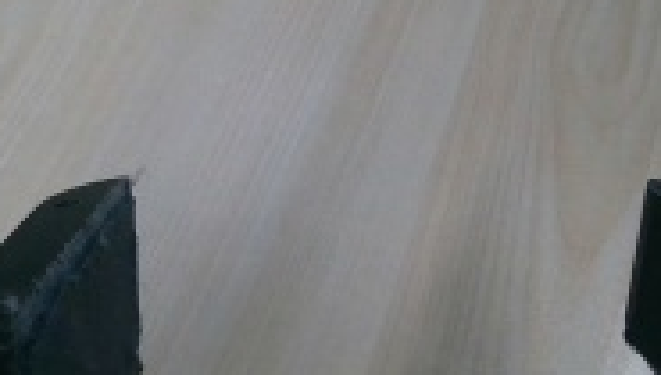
Where along the depth axis is point x=348, y=148, counting from the camera (cm)? Roughly is fine. Answer in JSON. -> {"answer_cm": 19}
Distance of point x=627, y=216 from the lens (cm)? Roughly is fine. Answer in JSON. -> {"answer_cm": 18}
Point x=94, y=33 from point x=348, y=148, distance (cm)? Roughly is fine. Answer in JSON. -> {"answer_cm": 8}
Can you tell how far point x=248, y=258 is from the camera (cm)? Roughly is fine. Answer in JSON. -> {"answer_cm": 18}
Estimate depth: point x=312, y=194. Use cm. Roughly is fine. Answer in JSON. -> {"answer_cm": 19}
How far back from the lens is point x=94, y=33 (cm)? Roughly is fine. Answer in JSON. -> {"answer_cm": 21}
